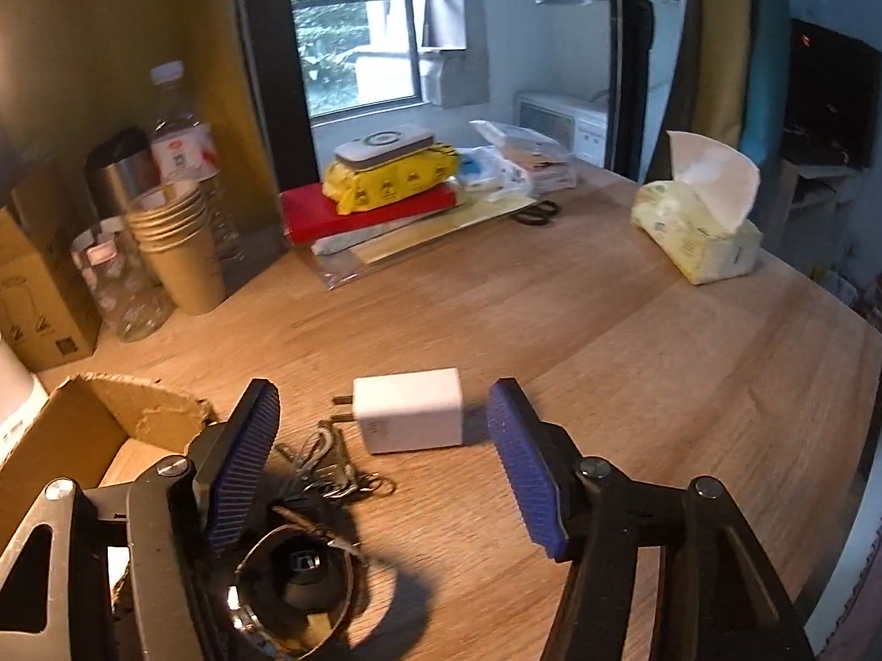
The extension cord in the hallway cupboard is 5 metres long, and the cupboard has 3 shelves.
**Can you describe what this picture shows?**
A gripper with two blue-padded fingers reaches over a wooden table holding a white charger, keys, paper cups, bottles, tissues and other household items, with a window behind.

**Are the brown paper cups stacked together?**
Yes, they are stacked.

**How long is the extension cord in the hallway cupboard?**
The extension cord is 5 metres long.

**Does the width of the white charger plug seen at 410,411 exceed 40 millimeters?**
yep

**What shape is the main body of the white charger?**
It is a rectangular block with rounded edges.

